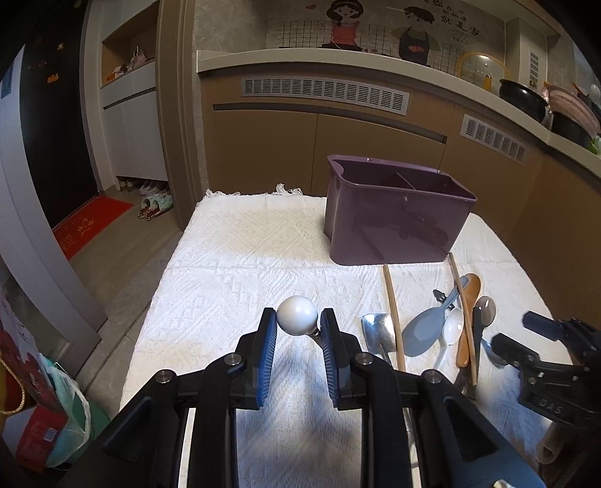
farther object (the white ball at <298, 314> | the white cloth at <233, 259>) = white cloth
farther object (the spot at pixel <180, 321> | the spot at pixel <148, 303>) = spot at pixel <148, 303>
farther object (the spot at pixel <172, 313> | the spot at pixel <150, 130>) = spot at pixel <150, 130>
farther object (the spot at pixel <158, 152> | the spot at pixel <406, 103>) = spot at pixel <158, 152>
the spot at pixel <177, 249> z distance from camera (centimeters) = 27.8
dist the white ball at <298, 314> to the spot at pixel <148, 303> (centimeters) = 91.3
